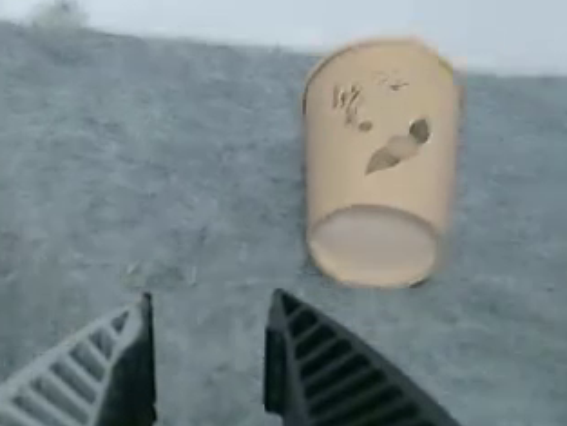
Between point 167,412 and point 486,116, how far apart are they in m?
0.180

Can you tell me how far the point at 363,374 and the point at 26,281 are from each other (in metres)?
0.173

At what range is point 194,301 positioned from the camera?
26.0 centimetres

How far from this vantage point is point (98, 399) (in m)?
0.101

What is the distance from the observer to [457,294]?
283mm

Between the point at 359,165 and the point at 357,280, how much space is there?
3.9 centimetres

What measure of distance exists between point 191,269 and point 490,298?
101 mm

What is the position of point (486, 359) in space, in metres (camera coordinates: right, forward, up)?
(0.064, 0.271, -0.046)

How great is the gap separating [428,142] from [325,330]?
165 millimetres

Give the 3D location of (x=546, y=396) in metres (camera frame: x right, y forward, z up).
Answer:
(0.082, 0.271, -0.057)

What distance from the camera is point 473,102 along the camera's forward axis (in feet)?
1.114

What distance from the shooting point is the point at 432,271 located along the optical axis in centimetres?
28.5

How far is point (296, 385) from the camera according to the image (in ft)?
0.347

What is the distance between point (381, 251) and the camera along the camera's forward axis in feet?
0.895

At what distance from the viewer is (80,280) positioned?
257 millimetres

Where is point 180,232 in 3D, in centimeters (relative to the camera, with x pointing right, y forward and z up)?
(-3.5, 27.7, -0.7)

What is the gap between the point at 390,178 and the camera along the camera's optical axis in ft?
0.866

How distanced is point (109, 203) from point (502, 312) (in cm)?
13.7
